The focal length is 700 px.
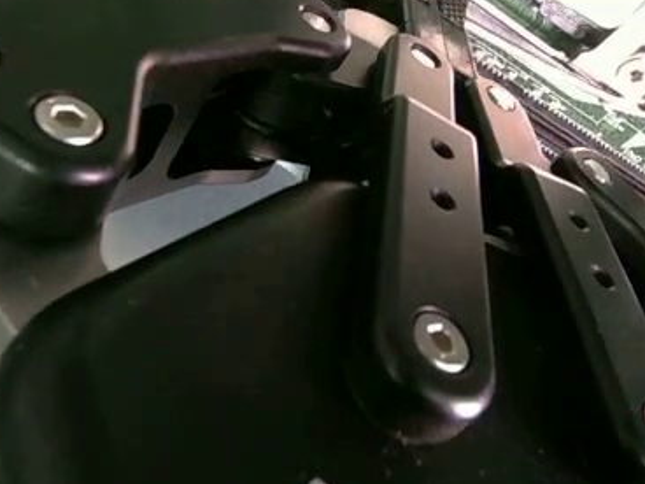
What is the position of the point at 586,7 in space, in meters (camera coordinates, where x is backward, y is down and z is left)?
(-0.139, -0.049, -0.055)

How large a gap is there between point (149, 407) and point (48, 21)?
5.1 centimetres

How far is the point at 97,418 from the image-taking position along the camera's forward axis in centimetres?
6.0

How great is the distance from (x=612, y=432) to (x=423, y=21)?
8.5 cm

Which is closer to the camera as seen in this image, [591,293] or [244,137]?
[591,293]

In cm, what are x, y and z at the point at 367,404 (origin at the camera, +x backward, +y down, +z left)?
(-7.1, 1.6, -0.5)

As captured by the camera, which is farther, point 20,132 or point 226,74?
point 226,74

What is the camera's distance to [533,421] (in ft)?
0.26

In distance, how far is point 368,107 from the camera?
0.11 metres

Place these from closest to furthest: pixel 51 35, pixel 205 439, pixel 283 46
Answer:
pixel 205 439 < pixel 51 35 < pixel 283 46

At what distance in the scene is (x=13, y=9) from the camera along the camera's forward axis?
0.08 meters

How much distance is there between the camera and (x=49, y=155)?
2.85 inches

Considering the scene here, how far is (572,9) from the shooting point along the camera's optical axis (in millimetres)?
140

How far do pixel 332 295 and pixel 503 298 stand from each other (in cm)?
2.7

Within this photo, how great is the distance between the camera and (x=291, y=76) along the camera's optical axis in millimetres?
111

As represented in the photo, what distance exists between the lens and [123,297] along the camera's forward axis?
0.07m

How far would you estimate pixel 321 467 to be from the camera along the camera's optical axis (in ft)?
0.21

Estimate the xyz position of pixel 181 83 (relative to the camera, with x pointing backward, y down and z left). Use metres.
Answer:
(-0.096, -0.022, 0.020)

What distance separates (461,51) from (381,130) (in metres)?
0.04

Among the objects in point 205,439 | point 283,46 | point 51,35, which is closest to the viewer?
point 205,439

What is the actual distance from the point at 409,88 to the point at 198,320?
0.185 feet
